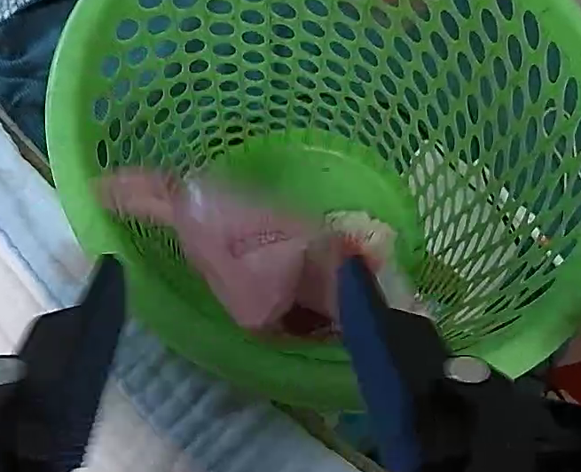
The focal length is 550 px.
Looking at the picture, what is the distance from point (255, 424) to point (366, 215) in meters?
0.290

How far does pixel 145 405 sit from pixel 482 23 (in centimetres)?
27.4

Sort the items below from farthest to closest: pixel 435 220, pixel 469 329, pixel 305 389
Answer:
pixel 435 220
pixel 469 329
pixel 305 389

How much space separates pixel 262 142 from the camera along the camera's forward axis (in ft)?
1.483

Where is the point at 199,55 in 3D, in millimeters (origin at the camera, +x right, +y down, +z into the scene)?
(-57, -112, 324)

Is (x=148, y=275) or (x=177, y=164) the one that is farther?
(x=177, y=164)

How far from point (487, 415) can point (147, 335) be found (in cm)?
14.2

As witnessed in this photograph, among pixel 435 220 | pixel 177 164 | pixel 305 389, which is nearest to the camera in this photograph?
pixel 305 389

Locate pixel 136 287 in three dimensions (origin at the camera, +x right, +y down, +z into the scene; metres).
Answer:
(-0.052, 0.019, 0.180)

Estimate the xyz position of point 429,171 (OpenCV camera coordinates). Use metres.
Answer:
(0.108, -0.047, 0.413)

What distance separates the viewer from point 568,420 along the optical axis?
0.078 m

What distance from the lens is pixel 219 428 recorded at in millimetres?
184

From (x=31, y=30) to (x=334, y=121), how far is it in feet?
1.420

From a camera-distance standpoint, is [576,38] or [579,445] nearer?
[579,445]

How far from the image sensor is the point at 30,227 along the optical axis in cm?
20.0

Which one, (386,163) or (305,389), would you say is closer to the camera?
(305,389)

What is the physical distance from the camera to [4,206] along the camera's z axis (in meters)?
0.202

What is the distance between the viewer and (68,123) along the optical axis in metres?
0.198

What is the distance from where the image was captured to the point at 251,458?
7.12 inches

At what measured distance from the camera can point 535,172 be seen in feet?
0.956

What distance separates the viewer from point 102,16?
219mm

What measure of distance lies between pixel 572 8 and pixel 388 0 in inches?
4.80

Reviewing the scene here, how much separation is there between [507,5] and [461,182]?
0.448 ft
